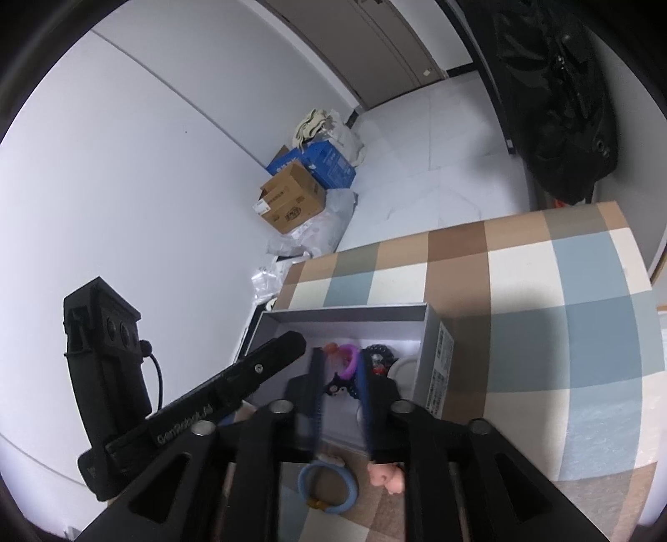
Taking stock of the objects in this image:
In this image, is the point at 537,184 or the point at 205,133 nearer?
the point at 537,184

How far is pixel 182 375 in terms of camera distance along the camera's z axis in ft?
2.737

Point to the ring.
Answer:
[329,488]

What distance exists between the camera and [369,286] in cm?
27.7

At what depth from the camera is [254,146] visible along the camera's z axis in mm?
1169

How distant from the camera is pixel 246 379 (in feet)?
0.413

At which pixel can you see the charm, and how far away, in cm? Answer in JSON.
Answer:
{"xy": [385, 475], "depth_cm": 14.1}

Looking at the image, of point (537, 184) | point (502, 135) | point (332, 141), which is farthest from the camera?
point (332, 141)

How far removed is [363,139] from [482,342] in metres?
1.819

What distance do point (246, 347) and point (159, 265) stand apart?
19.58 inches

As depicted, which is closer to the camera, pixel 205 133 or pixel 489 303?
pixel 489 303

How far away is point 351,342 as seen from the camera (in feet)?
0.808

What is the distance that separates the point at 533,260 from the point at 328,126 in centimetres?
136.8

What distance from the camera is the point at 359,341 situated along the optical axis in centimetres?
24.1

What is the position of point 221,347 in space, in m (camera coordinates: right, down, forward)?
(-0.503, 0.242, 0.984)

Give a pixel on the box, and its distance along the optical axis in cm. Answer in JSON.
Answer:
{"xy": [346, 315], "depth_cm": 20.3}

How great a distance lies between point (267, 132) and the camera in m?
1.238

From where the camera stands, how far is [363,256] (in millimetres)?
308

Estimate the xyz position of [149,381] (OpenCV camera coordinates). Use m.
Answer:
(-0.715, 0.345, 0.723)

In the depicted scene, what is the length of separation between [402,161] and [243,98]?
0.988 metres
